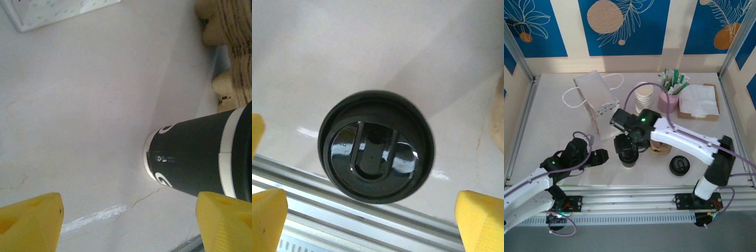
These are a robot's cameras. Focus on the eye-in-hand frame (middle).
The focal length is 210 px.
Measured from the camera, the farther of the surface at (x=308, y=10) and the takeout coffee at (x=376, y=146) is the surface at (x=308, y=10).
In terms of distance to the camera, between the surface at (x=271, y=196) and the surface at (x=354, y=218) the larger belongs to the surface at (x=354, y=218).
Subtracting the depth of the surface at (x=499, y=129) from that of the surface at (x=293, y=44) gives 64 mm.
Seen from the camera, the surface at (x=376, y=176) lies at a depth of 146 mm.
From the look of it, the surface at (x=423, y=47) is 234 mm from the camera.
The takeout coffee at (x=376, y=146) and the surface at (x=376, y=176) sit about 23 mm from each other.
